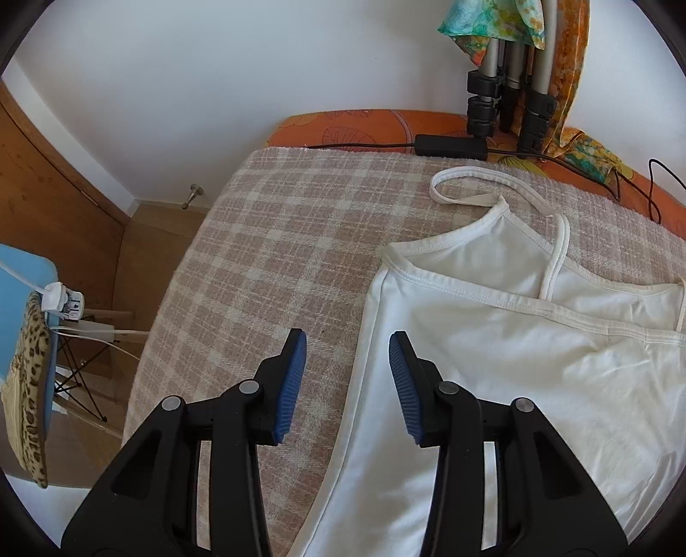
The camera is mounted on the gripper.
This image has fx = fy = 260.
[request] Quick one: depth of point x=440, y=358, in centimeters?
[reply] Point x=440, y=358 sits about 14.2 centimeters away.
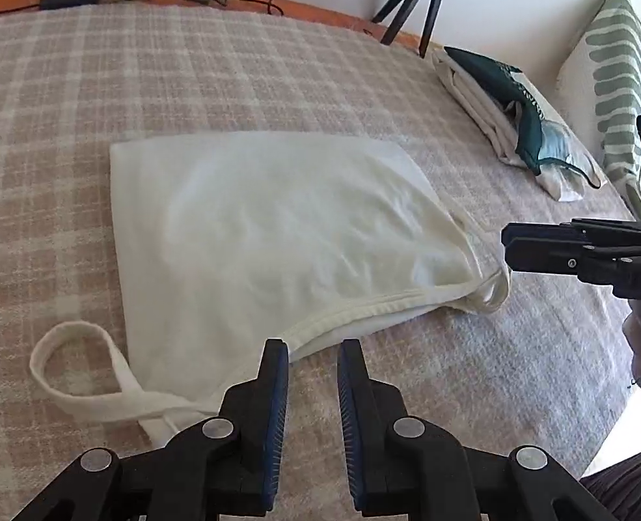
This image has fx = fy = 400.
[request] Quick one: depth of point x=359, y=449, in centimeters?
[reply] Point x=359, y=449 sits about 7.6 centimeters away.
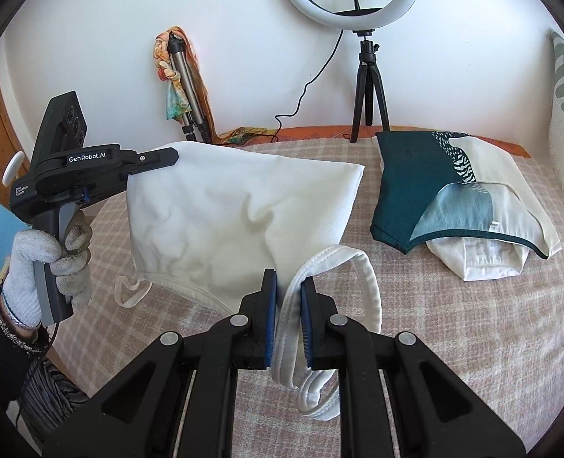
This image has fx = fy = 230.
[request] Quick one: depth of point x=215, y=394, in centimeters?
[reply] Point x=215, y=394 sits about 4.6 centimeters away.
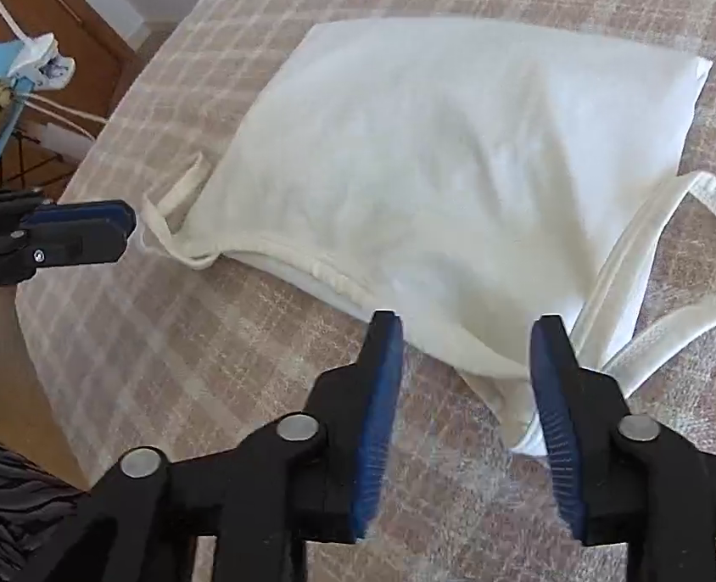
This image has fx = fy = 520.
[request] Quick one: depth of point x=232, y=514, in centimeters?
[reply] Point x=232, y=514 sits about 6.7 centimeters away.
